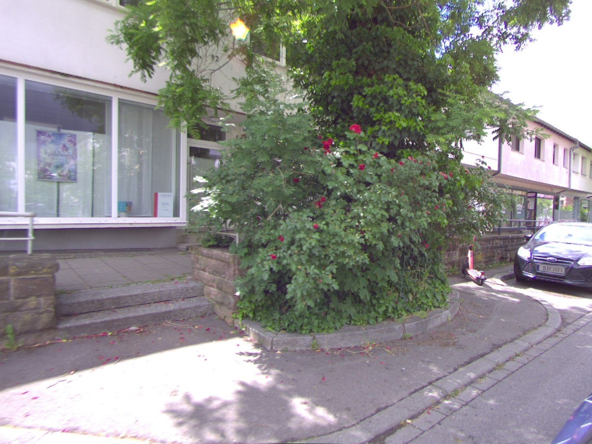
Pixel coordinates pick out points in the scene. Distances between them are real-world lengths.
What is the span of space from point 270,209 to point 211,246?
1.27 metres

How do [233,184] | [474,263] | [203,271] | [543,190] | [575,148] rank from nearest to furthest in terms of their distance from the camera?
[233,184] < [203,271] < [474,263] < [543,190] < [575,148]

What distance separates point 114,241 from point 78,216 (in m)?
0.81

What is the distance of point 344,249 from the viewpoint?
3.59 meters

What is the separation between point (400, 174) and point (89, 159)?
598 cm

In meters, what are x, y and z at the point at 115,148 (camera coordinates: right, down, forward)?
(-3.52, -1.37, 7.20)

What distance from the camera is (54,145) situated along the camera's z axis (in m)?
6.65

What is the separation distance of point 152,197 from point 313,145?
4.38m

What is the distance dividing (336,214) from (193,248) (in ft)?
7.72

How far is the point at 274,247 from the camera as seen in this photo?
13.6ft

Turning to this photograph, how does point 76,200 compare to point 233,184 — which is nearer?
point 233,184

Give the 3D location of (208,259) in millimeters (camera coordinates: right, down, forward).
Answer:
(-1163, 474, 4893)

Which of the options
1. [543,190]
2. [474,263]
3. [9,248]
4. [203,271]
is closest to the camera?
[203,271]

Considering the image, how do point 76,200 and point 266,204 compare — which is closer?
point 266,204

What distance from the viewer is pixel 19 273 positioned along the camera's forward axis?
11.2 ft

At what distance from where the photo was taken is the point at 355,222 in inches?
155

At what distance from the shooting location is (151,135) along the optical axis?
7.70m

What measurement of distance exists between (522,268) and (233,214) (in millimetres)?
7353

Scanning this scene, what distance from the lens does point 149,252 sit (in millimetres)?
7180

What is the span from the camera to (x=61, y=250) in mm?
6706

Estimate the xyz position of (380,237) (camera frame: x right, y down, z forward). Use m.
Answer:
(0.93, 0.16, 4.02)

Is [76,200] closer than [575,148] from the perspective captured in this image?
Yes

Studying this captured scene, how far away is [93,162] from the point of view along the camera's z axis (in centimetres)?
695
